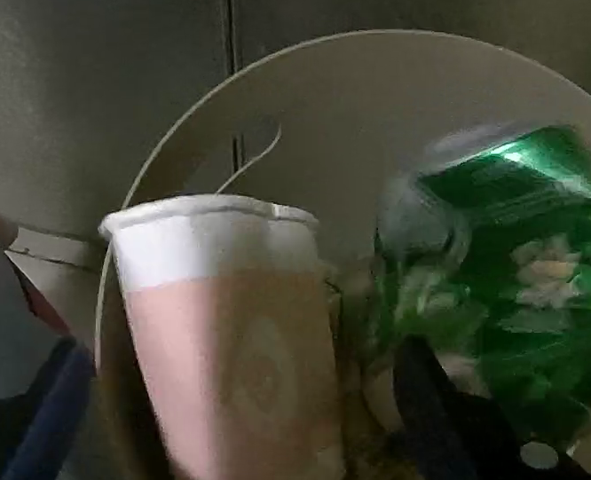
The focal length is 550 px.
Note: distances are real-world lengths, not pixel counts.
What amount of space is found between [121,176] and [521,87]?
0.435 meters

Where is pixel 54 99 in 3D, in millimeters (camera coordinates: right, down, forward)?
(-209, -122, 432)

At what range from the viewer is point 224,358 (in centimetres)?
11.8

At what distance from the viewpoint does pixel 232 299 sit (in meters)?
0.120

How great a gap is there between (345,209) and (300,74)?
74mm

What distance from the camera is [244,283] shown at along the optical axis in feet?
0.401

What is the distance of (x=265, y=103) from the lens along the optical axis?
0.189 metres

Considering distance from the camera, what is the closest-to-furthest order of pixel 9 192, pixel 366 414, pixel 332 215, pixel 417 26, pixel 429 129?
pixel 366 414, pixel 429 129, pixel 332 215, pixel 417 26, pixel 9 192

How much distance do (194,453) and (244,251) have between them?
4.8cm

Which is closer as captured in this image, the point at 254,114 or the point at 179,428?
the point at 179,428

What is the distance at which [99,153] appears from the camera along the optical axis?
0.503m

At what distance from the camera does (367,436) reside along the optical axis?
15.8 cm

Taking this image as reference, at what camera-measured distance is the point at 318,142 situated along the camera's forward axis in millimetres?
215

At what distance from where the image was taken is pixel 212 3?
31.3 centimetres

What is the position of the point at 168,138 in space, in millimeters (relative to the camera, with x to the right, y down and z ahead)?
(-38, -30, 159)

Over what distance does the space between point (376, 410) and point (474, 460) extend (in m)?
0.083

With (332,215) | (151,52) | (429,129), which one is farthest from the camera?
(151,52)

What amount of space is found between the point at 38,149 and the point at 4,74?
0.390 feet

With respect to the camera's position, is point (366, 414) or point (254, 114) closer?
point (366, 414)

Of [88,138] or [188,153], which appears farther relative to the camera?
[88,138]

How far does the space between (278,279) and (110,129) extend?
0.382 m

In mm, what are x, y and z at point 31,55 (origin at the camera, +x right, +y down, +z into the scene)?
(-209, -146, 380)

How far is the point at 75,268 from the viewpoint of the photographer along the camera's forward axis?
77.2cm
